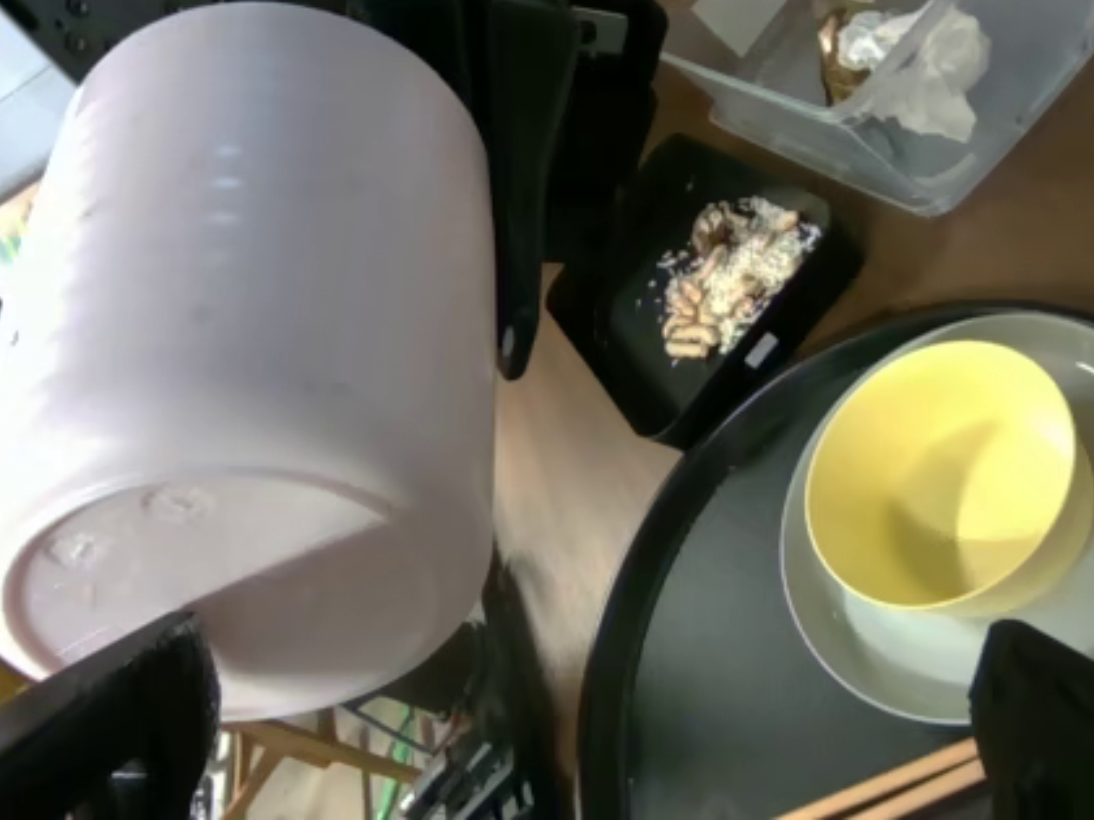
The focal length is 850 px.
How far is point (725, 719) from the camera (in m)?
0.430
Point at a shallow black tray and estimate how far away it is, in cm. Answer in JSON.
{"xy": [728, 732], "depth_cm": 42.5}
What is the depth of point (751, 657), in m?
0.438
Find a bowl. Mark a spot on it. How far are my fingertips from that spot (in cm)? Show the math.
Where the fingertips would meet: pixel (587, 659), depth ~ 9.5 cm
Bowl: pixel (952, 480), depth ~ 39.1 cm
Forward = object depth - fingertip depth = 39.1 - 9.5 = 29.6 cm
Right of the fingertips ~ 16.9 cm
Down from the fingertips ~ 2.6 cm
Total distance = sqrt(forward**2 + right**2 + down**2) = sqrt(29.6**2 + 16.9**2 + 2.6**2) = 34.2 cm
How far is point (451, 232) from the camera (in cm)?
12.2
